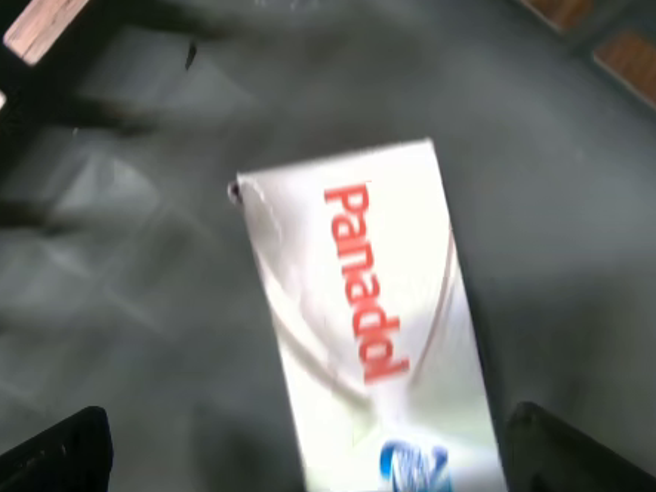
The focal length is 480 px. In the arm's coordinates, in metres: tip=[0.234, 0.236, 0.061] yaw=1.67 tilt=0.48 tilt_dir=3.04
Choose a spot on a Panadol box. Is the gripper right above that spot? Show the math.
Panadol box: at (373, 334)
Where the gripper would land: (293, 381)
Offset right in the image ≈ 0.023 m
Offset up in the image ≈ 0.014 m
Image right, in the arm's axes = (cos(yaw), sin(yaw)) = (cos(1.67), sin(1.67)) = (-0.099, 0.995)
Image up, in the arm's axes = (-sin(yaw), cos(yaw)) = (-0.995, -0.099)
Move = offset right × image right + offset up × image up = 0.023 × (-0.099, 0.995) + 0.014 × (-0.995, -0.099) = (-0.016, 0.021) m
Target = tip + move = (0.234, 0.236) + (-0.016, 0.021) = (0.218, 0.257) m
Length of the move = √((-0.016)² + 0.021²) = 0.026 m
Lined up (within 0.02 m)? 0.026 ≥ 0.02, so no
